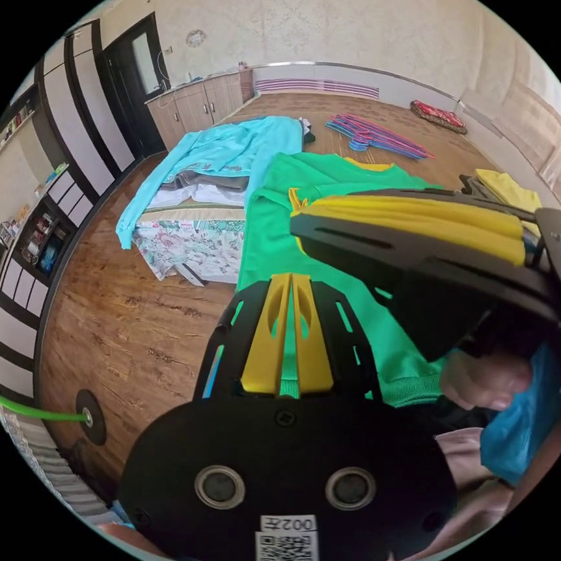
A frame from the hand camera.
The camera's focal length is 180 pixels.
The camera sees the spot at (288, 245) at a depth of 33.6 cm.
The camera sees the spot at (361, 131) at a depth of 48.6 cm.
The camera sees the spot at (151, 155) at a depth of 209.6 cm.
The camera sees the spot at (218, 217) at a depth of 42.5 cm.
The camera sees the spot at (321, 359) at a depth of 7.0 cm.
